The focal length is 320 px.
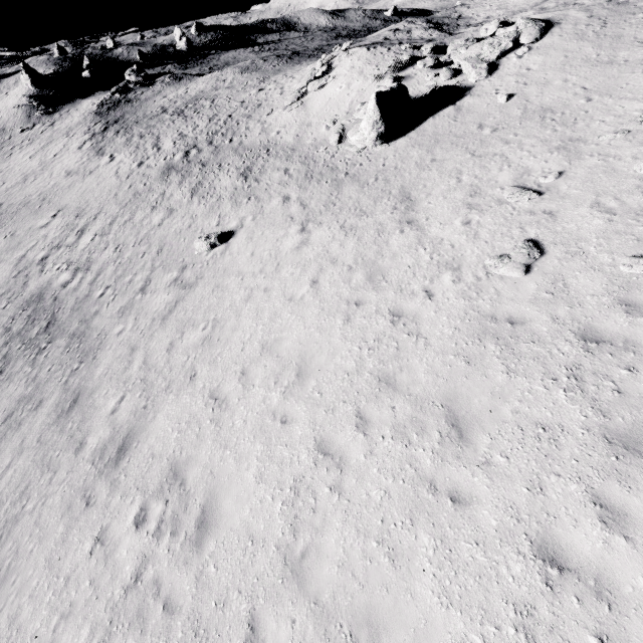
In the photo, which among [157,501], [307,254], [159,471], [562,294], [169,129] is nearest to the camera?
[562,294]

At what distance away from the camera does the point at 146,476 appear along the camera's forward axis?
28.4 ft

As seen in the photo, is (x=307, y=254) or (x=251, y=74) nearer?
(x=307, y=254)

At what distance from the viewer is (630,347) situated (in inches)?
239

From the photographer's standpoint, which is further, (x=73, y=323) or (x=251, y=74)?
(x=251, y=74)

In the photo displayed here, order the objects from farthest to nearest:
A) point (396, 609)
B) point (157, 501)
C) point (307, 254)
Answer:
point (307, 254) > point (157, 501) > point (396, 609)

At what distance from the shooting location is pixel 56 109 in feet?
146

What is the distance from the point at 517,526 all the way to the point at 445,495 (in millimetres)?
1107

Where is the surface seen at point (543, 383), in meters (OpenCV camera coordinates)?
(4.34, 1.21, 6.29)

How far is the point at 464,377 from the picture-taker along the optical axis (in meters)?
7.02

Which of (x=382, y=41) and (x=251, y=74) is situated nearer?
(x=382, y=41)

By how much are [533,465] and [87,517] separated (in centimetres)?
1060

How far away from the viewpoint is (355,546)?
5.77 meters

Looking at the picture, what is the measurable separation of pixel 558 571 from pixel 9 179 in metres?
46.6

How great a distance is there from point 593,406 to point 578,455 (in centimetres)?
99

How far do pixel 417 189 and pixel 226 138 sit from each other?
18.6 meters

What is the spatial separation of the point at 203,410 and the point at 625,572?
9193mm

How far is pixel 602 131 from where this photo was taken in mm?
10773

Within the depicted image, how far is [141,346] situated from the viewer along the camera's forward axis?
13.0m

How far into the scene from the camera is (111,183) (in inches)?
1016

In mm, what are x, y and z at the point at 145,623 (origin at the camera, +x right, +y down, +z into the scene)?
(-3458, 5920, 6305)

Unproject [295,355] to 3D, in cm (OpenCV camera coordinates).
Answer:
(-76, 100, 959)

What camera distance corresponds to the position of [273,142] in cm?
2194
